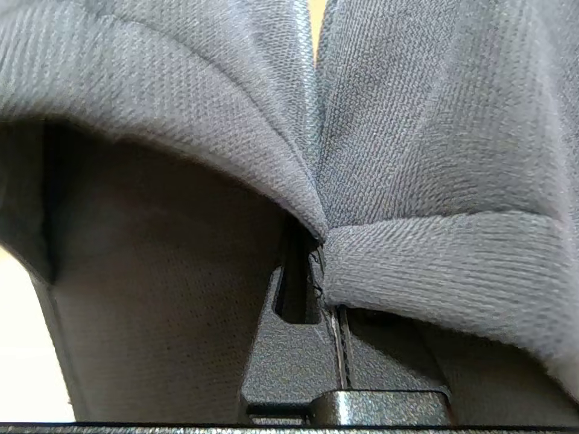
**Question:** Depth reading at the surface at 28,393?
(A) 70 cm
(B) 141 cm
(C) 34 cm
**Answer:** A

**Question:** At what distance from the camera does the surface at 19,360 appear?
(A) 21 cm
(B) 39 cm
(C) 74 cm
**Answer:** C

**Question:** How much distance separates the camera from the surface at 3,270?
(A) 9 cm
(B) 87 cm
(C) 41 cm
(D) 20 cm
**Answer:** B

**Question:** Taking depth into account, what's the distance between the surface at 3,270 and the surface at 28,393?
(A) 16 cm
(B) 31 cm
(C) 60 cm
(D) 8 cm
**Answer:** B

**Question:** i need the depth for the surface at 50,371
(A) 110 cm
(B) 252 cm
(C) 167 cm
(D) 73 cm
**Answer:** D

